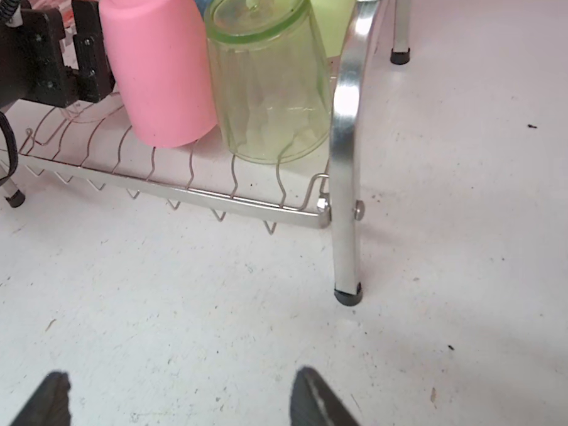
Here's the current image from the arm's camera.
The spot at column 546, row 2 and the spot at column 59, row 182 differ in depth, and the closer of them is the spot at column 59, row 182.
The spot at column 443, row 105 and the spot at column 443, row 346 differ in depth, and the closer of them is the spot at column 443, row 346.
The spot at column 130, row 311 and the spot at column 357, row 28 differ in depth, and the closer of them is the spot at column 357, row 28.
